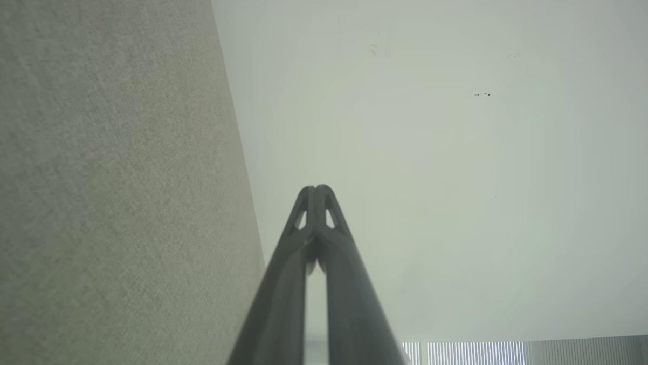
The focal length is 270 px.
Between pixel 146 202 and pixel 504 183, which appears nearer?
pixel 146 202

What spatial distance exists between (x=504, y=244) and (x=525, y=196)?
18.7cm

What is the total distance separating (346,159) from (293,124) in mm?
164

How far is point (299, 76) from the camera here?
1.904 ft

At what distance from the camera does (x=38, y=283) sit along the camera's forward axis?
0.414 ft

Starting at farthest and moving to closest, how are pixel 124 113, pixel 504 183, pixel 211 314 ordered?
pixel 504 183 → pixel 211 314 → pixel 124 113

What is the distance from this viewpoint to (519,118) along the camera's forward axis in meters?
0.63

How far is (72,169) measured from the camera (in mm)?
143

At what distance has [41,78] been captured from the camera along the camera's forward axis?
0.12 meters

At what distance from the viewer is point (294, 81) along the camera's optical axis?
0.59 meters

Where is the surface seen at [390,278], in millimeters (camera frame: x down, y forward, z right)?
(349, 971, 242)

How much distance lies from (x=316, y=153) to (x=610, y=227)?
2.929 ft

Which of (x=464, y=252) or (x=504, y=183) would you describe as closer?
(x=504, y=183)

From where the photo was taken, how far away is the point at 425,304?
940 millimetres

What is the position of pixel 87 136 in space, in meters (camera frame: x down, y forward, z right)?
(-0.027, 0.151, -0.138)

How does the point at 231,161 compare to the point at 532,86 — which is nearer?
the point at 231,161

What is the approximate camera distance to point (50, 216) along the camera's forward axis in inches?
5.19

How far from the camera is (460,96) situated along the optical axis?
60.2cm

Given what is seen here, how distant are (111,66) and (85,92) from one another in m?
0.03

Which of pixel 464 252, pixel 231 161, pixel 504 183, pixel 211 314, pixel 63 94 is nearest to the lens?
pixel 63 94

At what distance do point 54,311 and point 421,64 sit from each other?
644 millimetres

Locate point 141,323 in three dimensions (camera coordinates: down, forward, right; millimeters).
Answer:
(106, 198, -137)

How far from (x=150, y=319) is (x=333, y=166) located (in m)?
0.55
